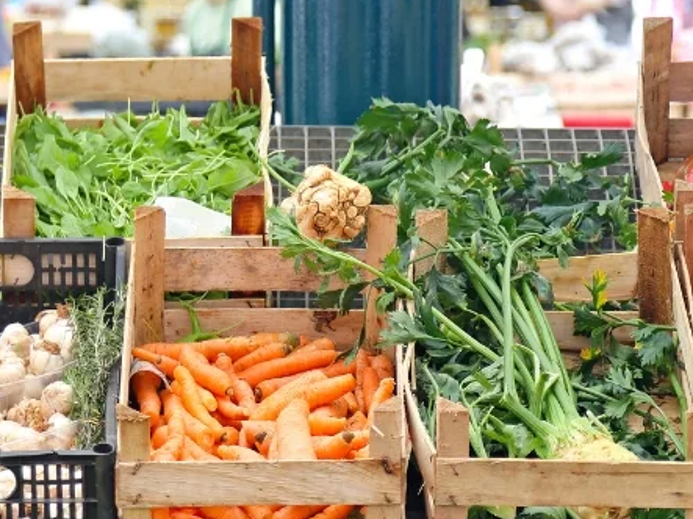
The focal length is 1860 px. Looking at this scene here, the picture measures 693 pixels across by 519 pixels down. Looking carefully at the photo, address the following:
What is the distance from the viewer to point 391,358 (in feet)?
9.61

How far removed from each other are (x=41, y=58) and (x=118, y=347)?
106 cm

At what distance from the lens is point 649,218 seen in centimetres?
288

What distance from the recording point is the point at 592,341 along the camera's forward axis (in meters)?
2.92

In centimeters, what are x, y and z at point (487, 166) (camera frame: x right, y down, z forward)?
(26, -17, 343)

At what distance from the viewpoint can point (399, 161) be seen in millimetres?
3366

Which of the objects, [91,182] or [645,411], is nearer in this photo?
[645,411]

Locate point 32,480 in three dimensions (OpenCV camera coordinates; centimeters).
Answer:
(-42, 30, 251)

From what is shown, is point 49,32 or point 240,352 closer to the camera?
point 240,352

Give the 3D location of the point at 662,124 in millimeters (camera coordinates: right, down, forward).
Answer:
(618, -265, 3626)

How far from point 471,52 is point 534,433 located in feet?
14.1

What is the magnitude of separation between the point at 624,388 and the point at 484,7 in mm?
7066

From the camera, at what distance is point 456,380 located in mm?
2776

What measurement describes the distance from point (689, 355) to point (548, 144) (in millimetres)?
1169

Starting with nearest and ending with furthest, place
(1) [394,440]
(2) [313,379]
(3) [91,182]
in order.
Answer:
(1) [394,440]
(2) [313,379]
(3) [91,182]

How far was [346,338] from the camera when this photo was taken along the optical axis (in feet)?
9.94

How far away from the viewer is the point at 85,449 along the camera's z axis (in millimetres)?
2550

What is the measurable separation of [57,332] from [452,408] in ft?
2.60

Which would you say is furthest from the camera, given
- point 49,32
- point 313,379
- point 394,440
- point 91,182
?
point 49,32

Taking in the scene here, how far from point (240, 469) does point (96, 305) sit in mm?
627

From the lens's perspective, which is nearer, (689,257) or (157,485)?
(157,485)

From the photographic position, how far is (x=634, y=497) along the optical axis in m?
2.45

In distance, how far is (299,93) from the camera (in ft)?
14.0
